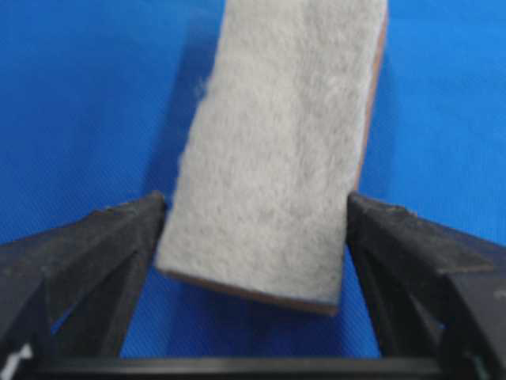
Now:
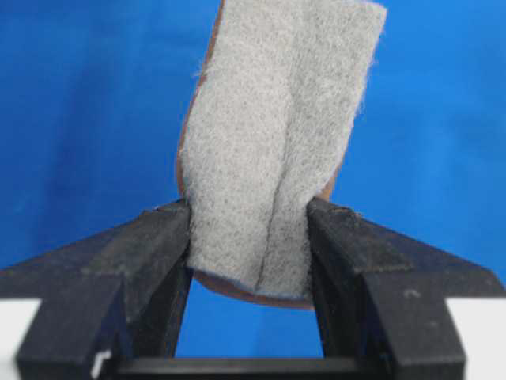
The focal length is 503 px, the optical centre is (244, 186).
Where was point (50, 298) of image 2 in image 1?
on the gripper
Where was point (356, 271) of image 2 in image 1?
on the gripper
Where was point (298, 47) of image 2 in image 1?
moved
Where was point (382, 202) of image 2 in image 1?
out of view
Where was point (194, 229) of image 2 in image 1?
moved
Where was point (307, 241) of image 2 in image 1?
moved
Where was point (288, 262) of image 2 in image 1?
moved
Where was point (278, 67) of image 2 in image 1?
moved
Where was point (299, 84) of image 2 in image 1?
moved
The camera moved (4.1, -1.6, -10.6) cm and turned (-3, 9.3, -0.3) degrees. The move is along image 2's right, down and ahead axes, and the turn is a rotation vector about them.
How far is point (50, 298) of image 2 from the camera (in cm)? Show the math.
Match in image 1: it moves with the camera, so can't triangulate
Estimated depth ≈ 8.6 cm
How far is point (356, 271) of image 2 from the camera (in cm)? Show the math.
Match in image 1: it moves with the camera, so can't triangulate
Estimated depth ≈ 9.7 cm
